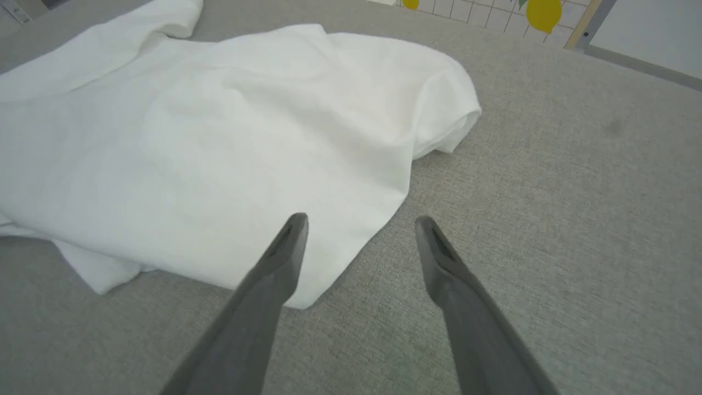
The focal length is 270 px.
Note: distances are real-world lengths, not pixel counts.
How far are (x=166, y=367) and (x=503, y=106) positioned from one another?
27.6 cm

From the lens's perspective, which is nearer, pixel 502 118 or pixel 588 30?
pixel 502 118

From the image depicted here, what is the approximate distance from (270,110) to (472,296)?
0.16m

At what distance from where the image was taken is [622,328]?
133mm

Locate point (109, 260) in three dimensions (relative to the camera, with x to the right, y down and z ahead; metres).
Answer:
(-0.143, 0.038, 0.156)

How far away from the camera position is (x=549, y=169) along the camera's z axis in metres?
0.18

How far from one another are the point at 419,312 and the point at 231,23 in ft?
1.09

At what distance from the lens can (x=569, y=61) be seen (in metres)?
0.24

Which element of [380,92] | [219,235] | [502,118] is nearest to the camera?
[219,235]

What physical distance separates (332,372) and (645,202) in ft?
0.73

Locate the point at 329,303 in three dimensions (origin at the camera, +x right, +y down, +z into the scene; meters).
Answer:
(-0.011, 0.057, 0.143)

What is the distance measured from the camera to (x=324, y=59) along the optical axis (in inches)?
7.50

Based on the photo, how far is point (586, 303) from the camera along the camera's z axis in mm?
140

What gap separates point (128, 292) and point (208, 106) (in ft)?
0.40

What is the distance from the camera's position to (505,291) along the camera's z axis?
0.472 ft

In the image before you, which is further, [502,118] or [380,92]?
[502,118]

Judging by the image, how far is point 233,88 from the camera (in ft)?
0.58

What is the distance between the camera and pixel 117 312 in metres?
0.15

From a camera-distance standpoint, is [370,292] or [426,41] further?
[426,41]

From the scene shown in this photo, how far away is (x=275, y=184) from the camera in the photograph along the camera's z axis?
0.545 ft

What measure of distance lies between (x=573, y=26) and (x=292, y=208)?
771 millimetres

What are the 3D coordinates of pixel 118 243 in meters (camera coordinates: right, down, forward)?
(-0.128, 0.026, 0.146)

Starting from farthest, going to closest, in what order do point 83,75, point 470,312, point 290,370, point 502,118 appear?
point 83,75, point 502,118, point 290,370, point 470,312
